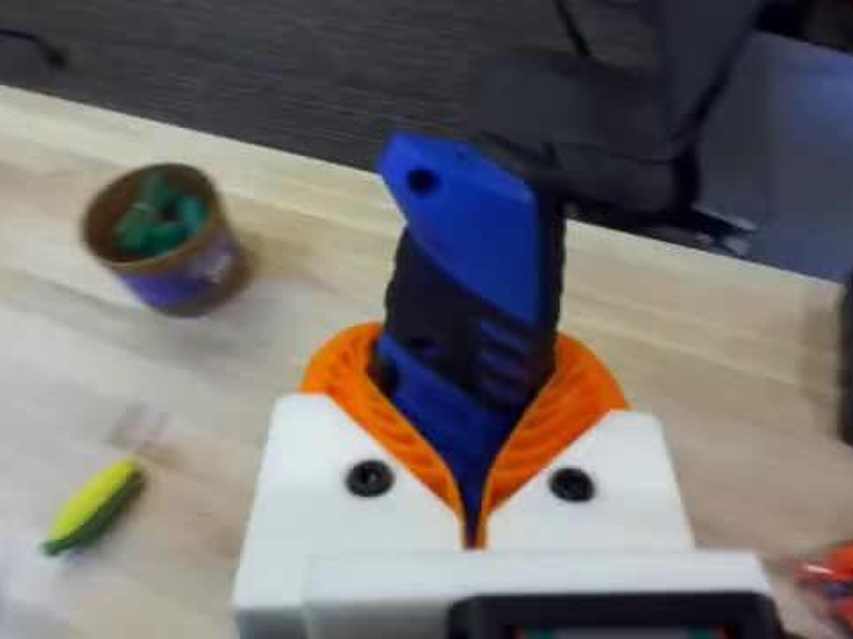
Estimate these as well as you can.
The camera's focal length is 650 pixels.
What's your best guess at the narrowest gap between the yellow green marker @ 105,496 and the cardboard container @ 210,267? ~15.3 cm
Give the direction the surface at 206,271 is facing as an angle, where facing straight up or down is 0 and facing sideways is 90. ~84 degrees
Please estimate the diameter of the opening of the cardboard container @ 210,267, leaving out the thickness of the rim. ~13.0 cm
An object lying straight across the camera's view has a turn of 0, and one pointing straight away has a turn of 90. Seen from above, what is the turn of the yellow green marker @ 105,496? ~60 degrees
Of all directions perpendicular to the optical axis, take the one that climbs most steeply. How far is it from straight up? ~55 degrees
